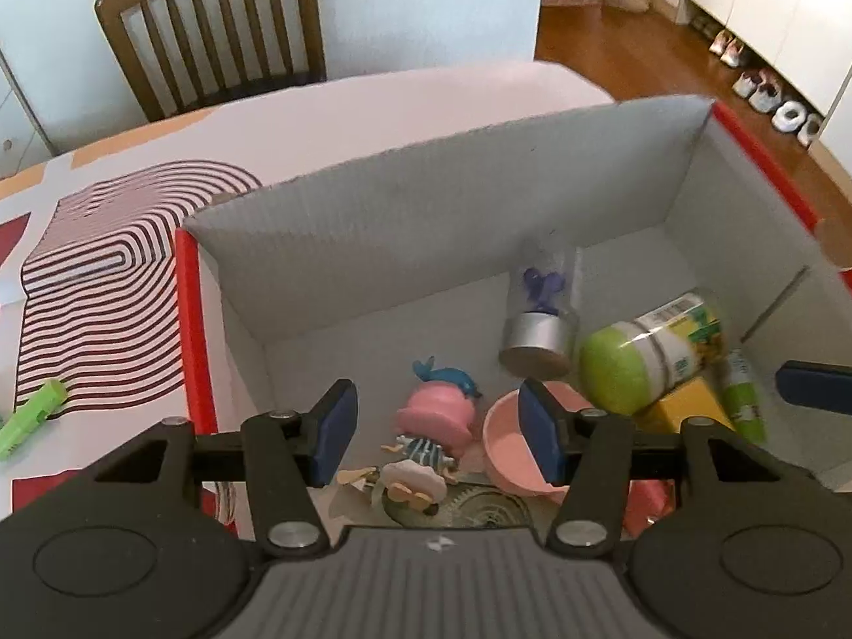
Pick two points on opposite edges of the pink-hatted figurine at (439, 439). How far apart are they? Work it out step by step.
Physical span ~ 3.4 cm
Edges: (395, 423), (465, 448)
Span in pixels = sqrt((465 - 395)**2 + (448 - 423)**2) = 74 px
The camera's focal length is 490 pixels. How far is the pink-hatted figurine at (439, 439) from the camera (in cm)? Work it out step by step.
Depth = focal length * physical span / span in pixels = 490 * 3.4 / 74 = 22.5 cm
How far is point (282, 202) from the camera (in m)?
0.196
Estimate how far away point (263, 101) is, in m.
0.405
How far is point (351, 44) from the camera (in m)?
1.043
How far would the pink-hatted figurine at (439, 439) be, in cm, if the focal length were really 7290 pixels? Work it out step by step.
Depth = focal length * physical span / span in pixels = 7290 * 3.4 / 74 = 334.9 cm
